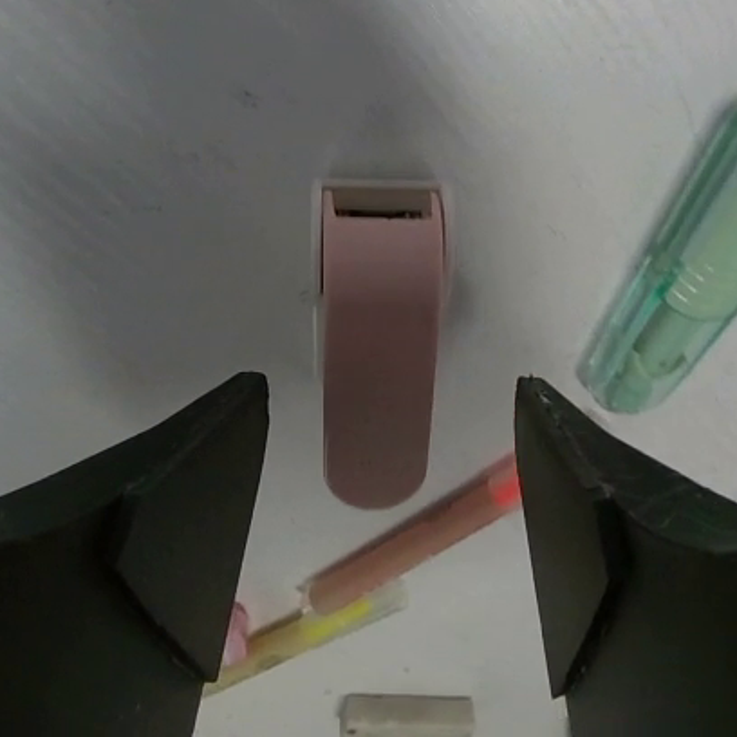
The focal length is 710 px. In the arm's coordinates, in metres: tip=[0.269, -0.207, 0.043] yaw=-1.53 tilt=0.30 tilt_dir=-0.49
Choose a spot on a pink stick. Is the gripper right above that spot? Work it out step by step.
Pink stick: at (409, 539)
Going straight down, the gripper lands at: (387, 389)
Offset right in the image ≈ 0.008 m
Offset up in the image ≈ -0.085 m
Image right, in the arm's axes = (cos(yaw), sin(yaw)) = (cos(-1.53), sin(-1.53)) = (0.041, -0.999)
Image up, in the arm's axes = (-sin(yaw), cos(yaw)) = (0.999, 0.041)
Move = offset right × image right + offset up × image up = 0.008 × (0.041, -0.999) + (-0.085) × (0.999, 0.041) = (-0.085, -0.011) m
Target = tip + move = (0.269, -0.207) + (-0.085, -0.011) = (0.184, -0.218) m
Length of the move = √((-0.085)² + (-0.011)²) = 0.086 m
Lined up (within 0.02 m)? 0.086 ≥ 0.02, so no
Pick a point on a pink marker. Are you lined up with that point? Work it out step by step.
Pink marker: at (378, 340)
Going straight down, the gripper lands at: (387, 389)
Offset right in the image ≈ -0.001 m
Offset up in the image ≈ 0.018 m
Image right, in the arm's axes = (cos(yaw), sin(yaw)) = (cos(-1.53), sin(-1.53)) = (0.041, -0.999)
Image up, in the arm's axes = (-sin(yaw), cos(yaw)) = (0.999, 0.041)
Move = offset right × image right + offset up × image up = -0.001 × (0.041, -0.999) + 0.018 × (0.999, 0.041) = (0.018, 0.002) m
Target = tip + move = (0.269, -0.207) + (0.018, 0.002) = (0.287, -0.205) m
Length of the move = √(0.018² + 0.002²) = 0.018 m
Lined up (within 0.02 m)? 0.018 < 0.02, so yes
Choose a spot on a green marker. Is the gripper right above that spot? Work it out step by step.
Green marker: at (716, 253)
Going straight down, the gripper lands at: (387, 389)
Offset right in the image ≈ 0.075 m
Offset up in the image ≈ 0.020 m
Image right, in the arm's axes = (cos(yaw), sin(yaw)) = (cos(-1.53), sin(-1.53)) = (0.041, -0.999)
Image up, in the arm's axes = (-sin(yaw), cos(yaw)) = (0.999, 0.041)
Move = offset right × image right + offset up × image up = 0.075 × (0.041, -0.999) + 0.020 × (0.999, 0.041) = (0.023, -0.074) m
Target = tip + move = (0.269, -0.207) + (0.023, -0.074) = (0.292, -0.281) m
Length of the move = √(0.023² + (-0.074)²) = 0.077 m
Lined up (within 0.02 m)? 0.077 ≥ 0.02, so no
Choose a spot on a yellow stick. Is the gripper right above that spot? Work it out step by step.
Yellow stick: at (309, 638)
Going straight down, the gripper lands at: (387, 389)
Offset right in the image ≈ -0.027 m
Offset up in the image ≈ -0.133 m
Image right, in the arm's axes = (cos(yaw), sin(yaw)) = (cos(-1.53), sin(-1.53)) = (0.041, -0.999)
Image up, in the arm's axes = (-sin(yaw), cos(yaw)) = (0.999, 0.041)
Move = offset right × image right + offset up × image up = -0.027 × (0.041, -0.999) + (-0.133) × (0.999, 0.041) = (-0.134, 0.022) m
Target = tip + move = (0.269, -0.207) + (-0.134, 0.022) = (0.135, -0.185) m
Length of the move = √((-0.134)² + 0.022²) = 0.136 m
Lined up (within 0.02 m)? 0.136 ≥ 0.02, so no
